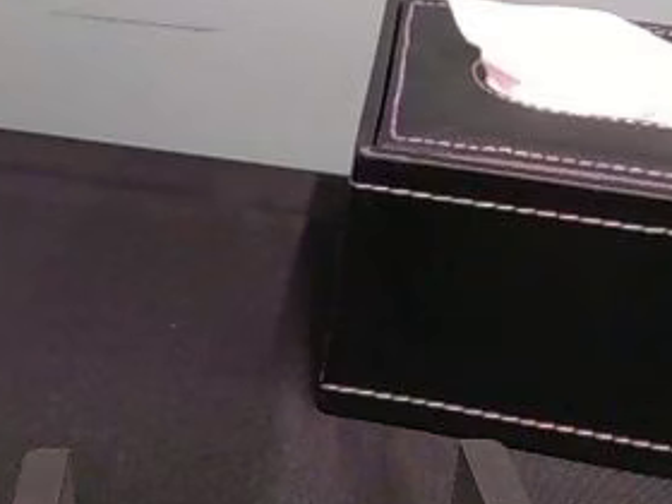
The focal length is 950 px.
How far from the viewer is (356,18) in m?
0.650

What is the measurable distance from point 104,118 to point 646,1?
0.392 meters

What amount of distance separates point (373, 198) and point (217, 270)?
0.118 meters

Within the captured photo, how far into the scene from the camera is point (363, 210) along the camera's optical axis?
0.857 feet

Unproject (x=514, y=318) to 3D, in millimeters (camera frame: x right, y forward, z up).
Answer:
(49, 277, -18)

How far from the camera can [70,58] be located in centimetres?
68.8

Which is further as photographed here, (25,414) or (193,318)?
(193,318)

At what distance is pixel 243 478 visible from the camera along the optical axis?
0.922ft

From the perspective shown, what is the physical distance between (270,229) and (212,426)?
11.1 centimetres

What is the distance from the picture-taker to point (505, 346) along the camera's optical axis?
0.929ft

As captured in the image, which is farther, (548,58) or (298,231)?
(298,231)

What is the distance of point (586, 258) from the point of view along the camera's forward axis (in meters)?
0.262

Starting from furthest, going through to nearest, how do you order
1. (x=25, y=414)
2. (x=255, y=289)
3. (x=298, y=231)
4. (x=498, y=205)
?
1. (x=298, y=231)
2. (x=255, y=289)
3. (x=25, y=414)
4. (x=498, y=205)

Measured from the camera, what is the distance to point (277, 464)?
28.7cm

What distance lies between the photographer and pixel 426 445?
0.302 meters

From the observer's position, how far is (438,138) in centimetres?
26.1

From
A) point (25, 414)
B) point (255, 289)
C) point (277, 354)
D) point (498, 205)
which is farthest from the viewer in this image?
point (255, 289)

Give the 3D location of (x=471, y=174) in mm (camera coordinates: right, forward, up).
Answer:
(34, 251, 21)

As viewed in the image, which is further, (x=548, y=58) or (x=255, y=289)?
(x=255, y=289)

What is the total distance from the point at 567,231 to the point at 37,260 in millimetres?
198

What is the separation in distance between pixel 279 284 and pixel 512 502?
19.8 cm

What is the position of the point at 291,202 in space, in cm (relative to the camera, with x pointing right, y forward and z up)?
(-2.0, 40.3, 2.1)

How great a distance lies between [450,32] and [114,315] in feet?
0.501
